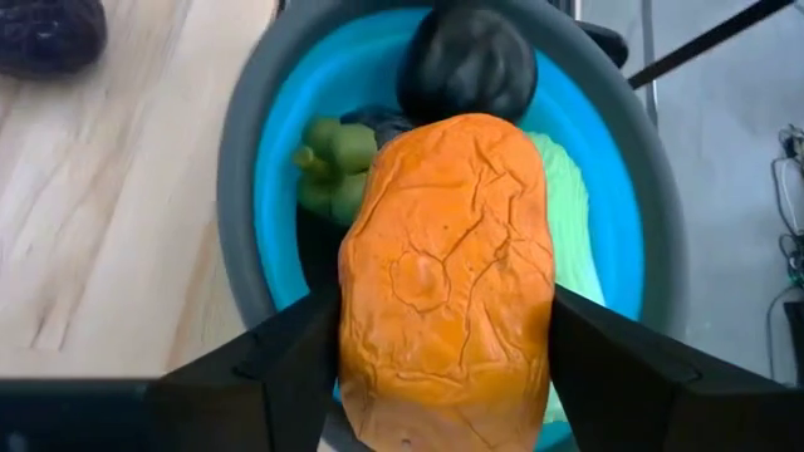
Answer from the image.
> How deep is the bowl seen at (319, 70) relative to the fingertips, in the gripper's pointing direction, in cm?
6.1 cm
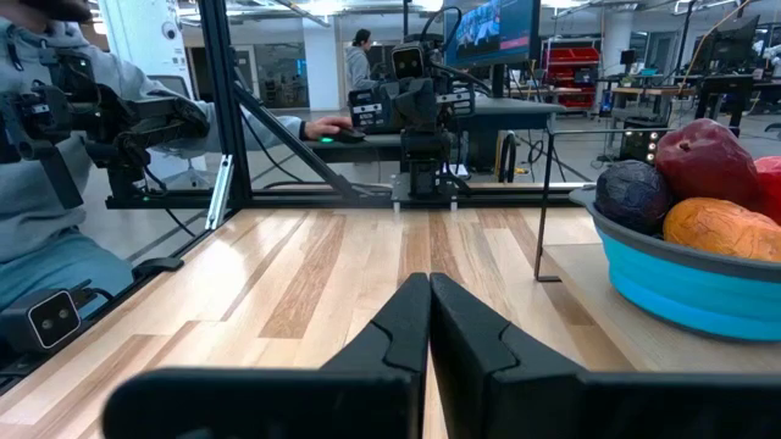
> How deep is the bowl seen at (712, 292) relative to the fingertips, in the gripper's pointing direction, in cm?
14.5 cm
